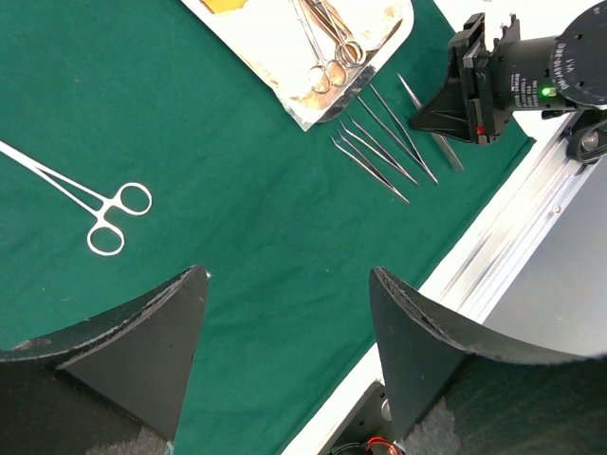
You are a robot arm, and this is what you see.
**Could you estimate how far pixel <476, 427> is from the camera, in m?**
0.062 meters

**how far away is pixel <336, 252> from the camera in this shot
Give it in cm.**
40.6 centimeters

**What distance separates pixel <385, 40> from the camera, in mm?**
392 millimeters

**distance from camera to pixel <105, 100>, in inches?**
12.9 inches

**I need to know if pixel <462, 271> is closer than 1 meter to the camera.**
yes

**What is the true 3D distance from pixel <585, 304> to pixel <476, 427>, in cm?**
61.4 centimeters

